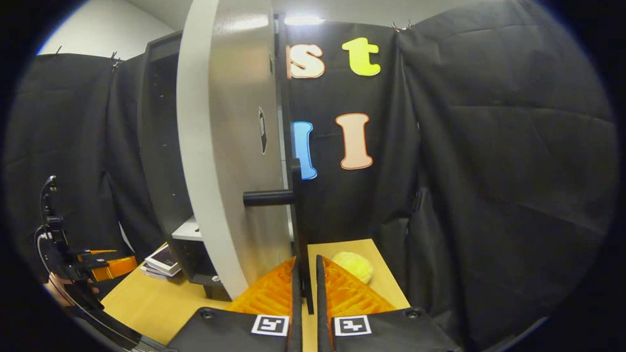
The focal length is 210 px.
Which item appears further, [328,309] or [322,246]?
[322,246]

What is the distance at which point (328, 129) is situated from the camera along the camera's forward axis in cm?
101.1

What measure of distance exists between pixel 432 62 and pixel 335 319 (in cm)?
108.2

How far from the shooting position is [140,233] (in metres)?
0.721

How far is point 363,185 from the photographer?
1090 mm

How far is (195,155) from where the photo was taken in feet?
0.270

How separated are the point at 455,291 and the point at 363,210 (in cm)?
72.8

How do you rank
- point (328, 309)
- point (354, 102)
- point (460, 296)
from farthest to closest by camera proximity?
point (354, 102) > point (460, 296) > point (328, 309)

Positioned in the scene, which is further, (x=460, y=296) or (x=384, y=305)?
(x=460, y=296)

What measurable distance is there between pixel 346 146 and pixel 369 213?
44.9cm

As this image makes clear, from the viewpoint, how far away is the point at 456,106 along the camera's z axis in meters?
0.647

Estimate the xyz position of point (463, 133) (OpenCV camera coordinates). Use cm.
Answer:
(59.3, -18.5, 64.5)

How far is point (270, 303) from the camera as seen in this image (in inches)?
3.17

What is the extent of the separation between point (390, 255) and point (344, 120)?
891 mm

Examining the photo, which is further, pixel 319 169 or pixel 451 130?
pixel 319 169

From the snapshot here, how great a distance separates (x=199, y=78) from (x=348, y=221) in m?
1.138

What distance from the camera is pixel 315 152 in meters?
1.027

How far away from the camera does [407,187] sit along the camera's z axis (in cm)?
100.5

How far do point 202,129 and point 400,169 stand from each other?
3.509 feet

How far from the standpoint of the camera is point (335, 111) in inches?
39.20

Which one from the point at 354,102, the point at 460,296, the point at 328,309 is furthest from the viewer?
the point at 354,102

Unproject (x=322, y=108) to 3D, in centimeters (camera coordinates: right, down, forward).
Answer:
(4.8, -38.2, 98.6)

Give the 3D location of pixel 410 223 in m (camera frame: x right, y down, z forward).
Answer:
(0.520, 0.288, 0.990)
